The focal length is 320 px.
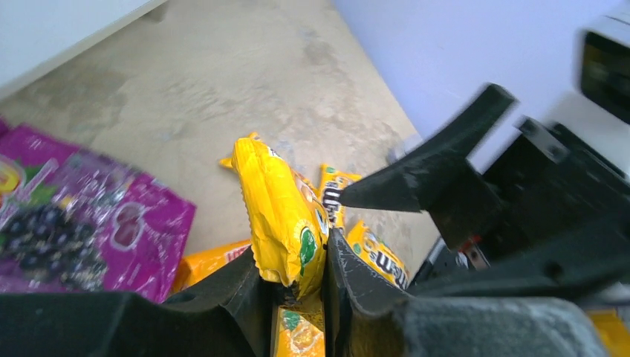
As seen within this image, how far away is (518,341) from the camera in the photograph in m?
0.031

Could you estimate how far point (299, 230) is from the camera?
102 millimetres

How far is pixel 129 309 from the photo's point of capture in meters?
0.035

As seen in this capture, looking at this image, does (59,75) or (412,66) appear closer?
(59,75)

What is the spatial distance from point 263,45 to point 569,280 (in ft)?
1.612

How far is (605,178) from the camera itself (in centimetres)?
14.8

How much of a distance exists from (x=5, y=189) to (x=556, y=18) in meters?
0.715

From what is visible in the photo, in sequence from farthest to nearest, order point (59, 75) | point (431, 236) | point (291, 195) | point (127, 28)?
1. point (431, 236)
2. point (127, 28)
3. point (59, 75)
4. point (291, 195)

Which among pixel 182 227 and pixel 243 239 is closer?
pixel 182 227

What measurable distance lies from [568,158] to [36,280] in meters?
0.326

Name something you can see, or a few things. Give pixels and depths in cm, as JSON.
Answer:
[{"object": "yellow packet", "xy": [278, 209], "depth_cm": 10.4}]

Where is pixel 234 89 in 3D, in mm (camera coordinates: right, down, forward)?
(-117, -125, 435)

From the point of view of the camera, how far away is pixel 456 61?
2.054 ft

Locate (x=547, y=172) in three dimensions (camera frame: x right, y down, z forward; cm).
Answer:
(12.3, -0.5, 17.0)

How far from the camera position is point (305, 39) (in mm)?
576

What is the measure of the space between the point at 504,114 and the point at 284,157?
0.982 ft

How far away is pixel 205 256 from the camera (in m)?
0.268

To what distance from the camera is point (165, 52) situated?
391mm
